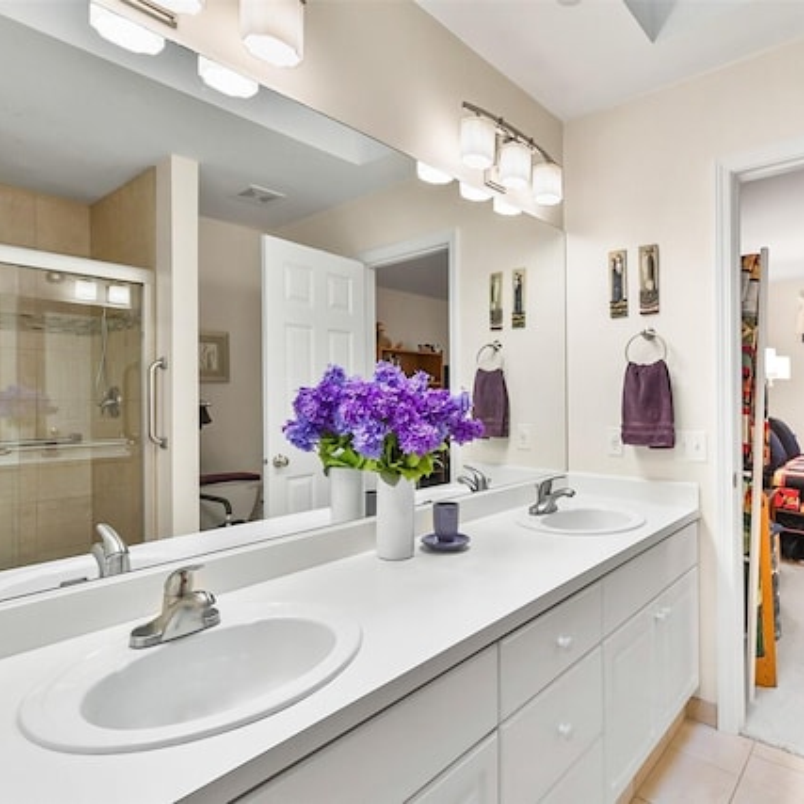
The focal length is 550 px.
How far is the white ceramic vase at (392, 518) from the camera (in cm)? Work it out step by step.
Edges: (398, 478), (398, 560)
Actual span ~ 22.0 cm
Apparent span = 560 - 478 = 82 px
Depth = focal length * actual span / apparent span = 550 * 22.0 / 82 = 147.6 cm
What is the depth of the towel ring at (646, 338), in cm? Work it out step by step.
Edges: (623, 348), (667, 348)
Actual span ~ 17.8 cm
Apparent span = 667 - 623 = 44 px
Depth = focal length * actual span / apparent span = 550 * 17.8 / 44 = 222.5 cm
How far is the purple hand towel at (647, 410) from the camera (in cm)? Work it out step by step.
Edges: (657, 360), (656, 449)
Actual span ~ 35.3 cm
Apparent span = sqrt((657 - 656)**2 + (449 - 360)**2) = 89 px
Depth = focal length * actual span / apparent span = 550 * 35.3 / 89 = 218.1 cm
